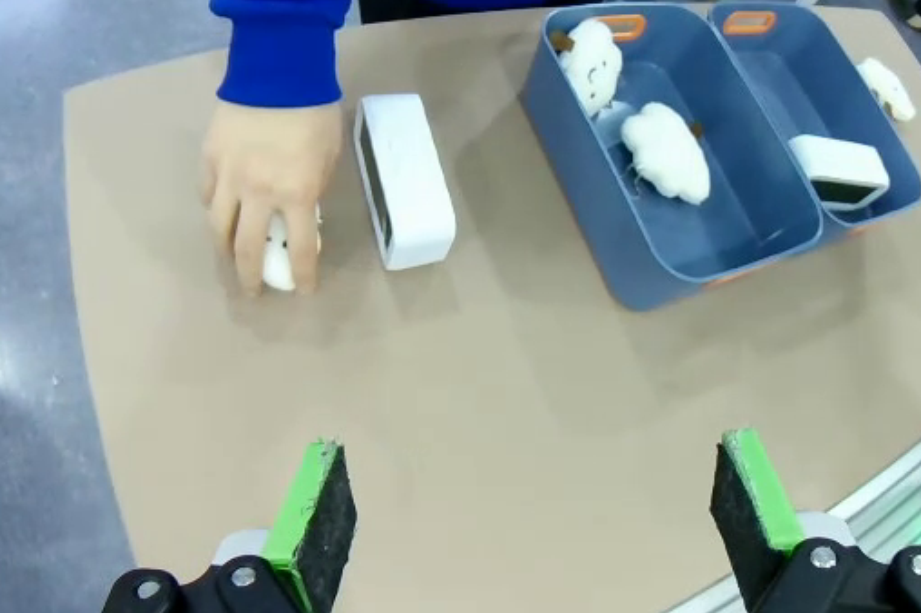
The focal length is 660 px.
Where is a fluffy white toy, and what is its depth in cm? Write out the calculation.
Position in the image: (669, 160)
Edge pixels: (643, 110), (690, 204)
Size in the image = √((690 − 643)² + (204 − 110)²) = 105 px
Physical size ≈ 10.0 cm
Depth = focal length × physical size / size in the image = 660 × 10.0 / 105 = 62.9 cm
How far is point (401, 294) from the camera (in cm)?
51.4
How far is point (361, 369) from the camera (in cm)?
48.2
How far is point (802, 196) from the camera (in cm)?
58.3
